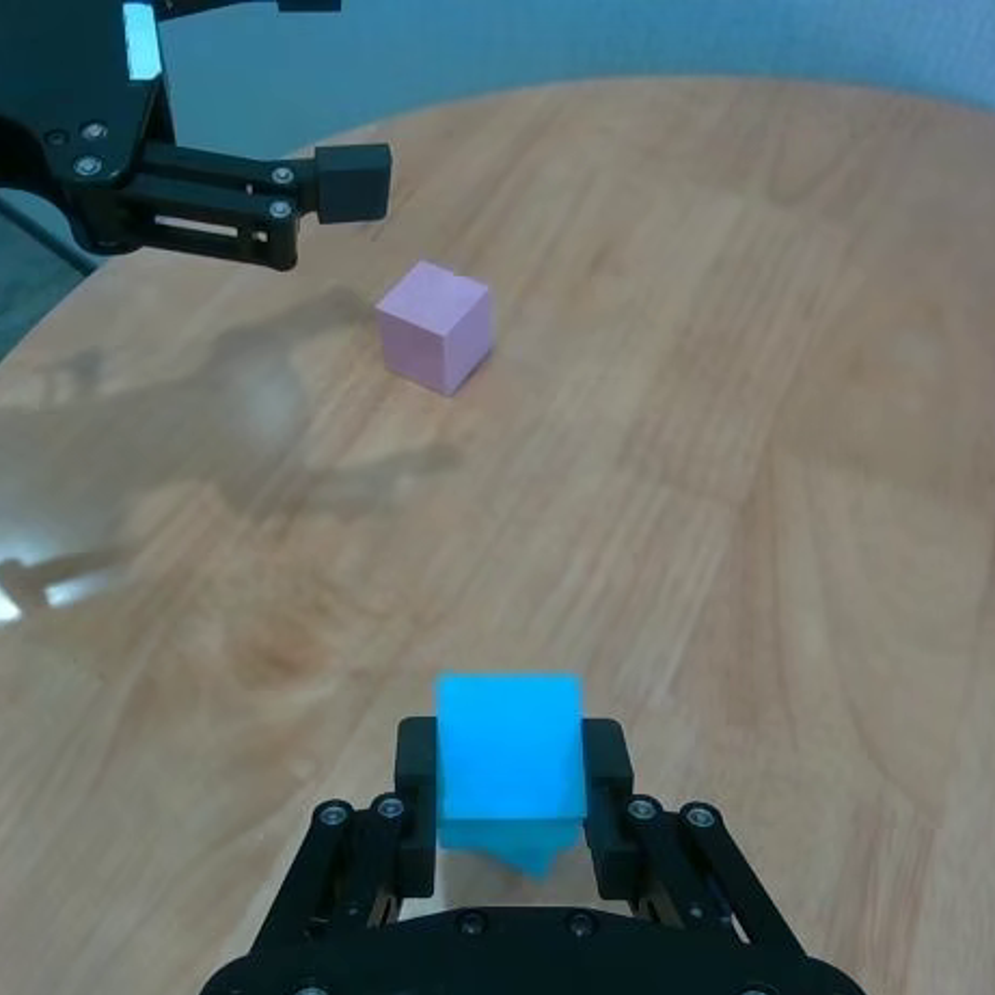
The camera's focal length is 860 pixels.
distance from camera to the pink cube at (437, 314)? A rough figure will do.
The pink cube at (437, 314) is at a depth of 30 centimeters.

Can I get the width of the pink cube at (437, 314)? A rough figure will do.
From the image, the width of the pink cube at (437, 314) is estimated at 4 centimeters.

